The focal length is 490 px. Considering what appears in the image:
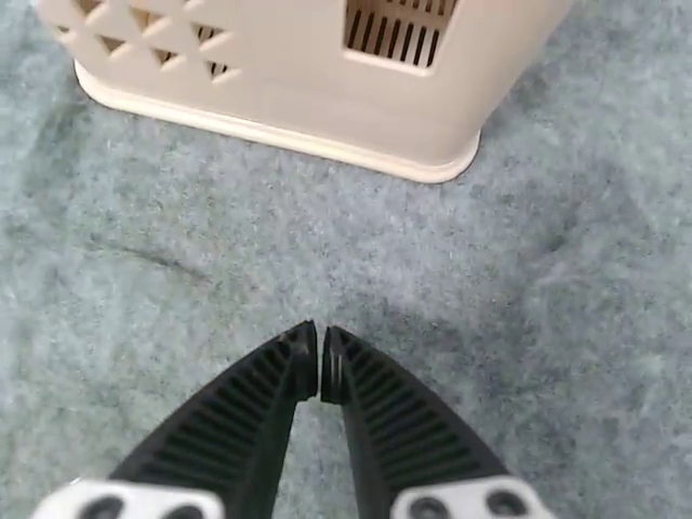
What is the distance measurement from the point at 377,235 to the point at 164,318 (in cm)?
7.4

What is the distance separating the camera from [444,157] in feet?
0.536

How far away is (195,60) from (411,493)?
12.2 centimetres

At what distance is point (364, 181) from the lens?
6.75 inches

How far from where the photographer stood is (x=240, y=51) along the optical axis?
0.127 metres

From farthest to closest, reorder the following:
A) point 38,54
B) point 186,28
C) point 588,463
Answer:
point 38,54
point 588,463
point 186,28

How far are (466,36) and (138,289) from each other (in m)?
0.120

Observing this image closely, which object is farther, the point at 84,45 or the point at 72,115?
the point at 72,115

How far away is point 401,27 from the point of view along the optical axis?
14.5 cm

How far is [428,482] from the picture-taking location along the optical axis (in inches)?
3.14

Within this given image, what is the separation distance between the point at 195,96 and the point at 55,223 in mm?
61

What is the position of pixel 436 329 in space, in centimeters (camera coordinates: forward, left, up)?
(15.9, -2.6, -2.3)

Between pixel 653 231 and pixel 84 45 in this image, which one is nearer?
pixel 84 45

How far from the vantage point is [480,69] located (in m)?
0.116

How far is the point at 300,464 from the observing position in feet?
0.477

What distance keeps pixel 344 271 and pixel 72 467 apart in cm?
9.8

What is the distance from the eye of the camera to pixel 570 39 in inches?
7.53

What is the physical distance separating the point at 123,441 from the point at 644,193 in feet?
0.628

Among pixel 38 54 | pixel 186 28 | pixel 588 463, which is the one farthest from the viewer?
pixel 38 54

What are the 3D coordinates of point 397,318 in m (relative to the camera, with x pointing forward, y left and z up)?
(0.159, -0.013, -0.019)

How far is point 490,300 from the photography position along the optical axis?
163 millimetres

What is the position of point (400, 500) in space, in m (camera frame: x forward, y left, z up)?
(0.076, -0.007, -0.037)
